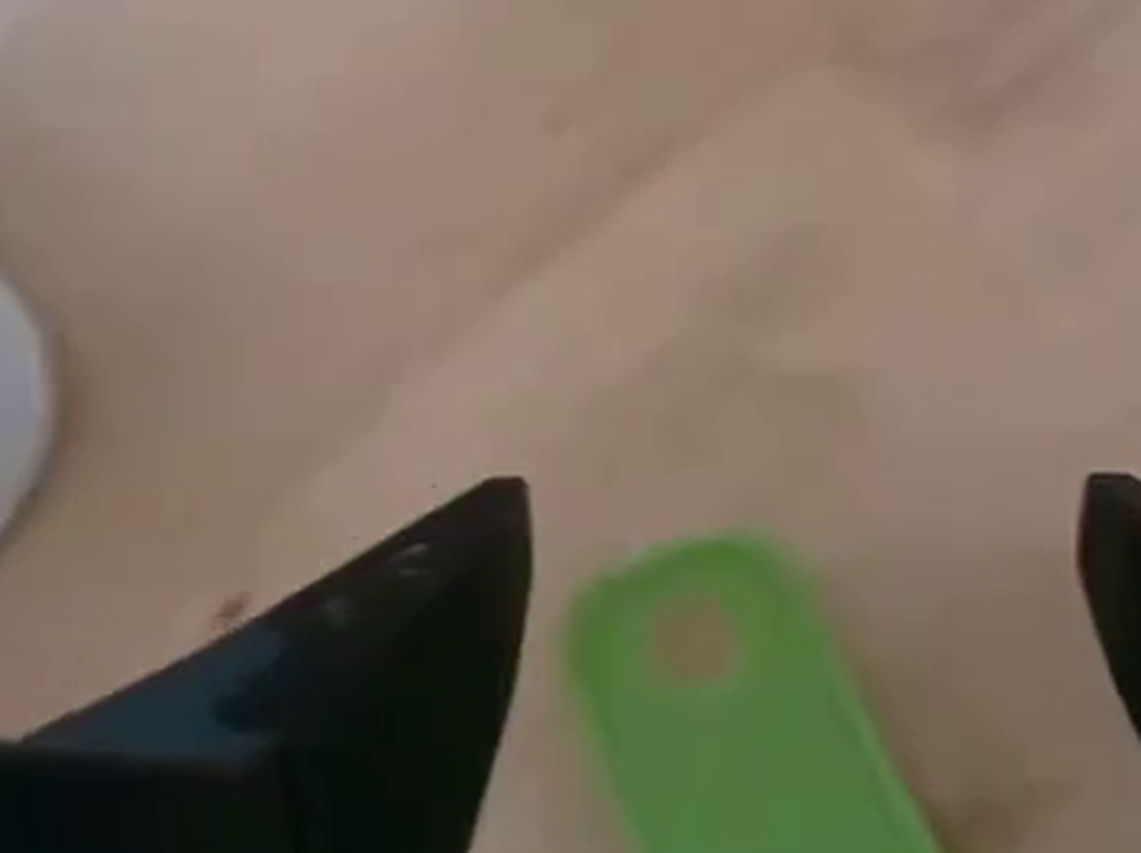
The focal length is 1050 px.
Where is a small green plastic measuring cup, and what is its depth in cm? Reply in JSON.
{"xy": [728, 731], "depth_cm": 12.0}
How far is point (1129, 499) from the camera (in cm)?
9.7
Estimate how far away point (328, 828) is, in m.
0.064
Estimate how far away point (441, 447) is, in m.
0.135
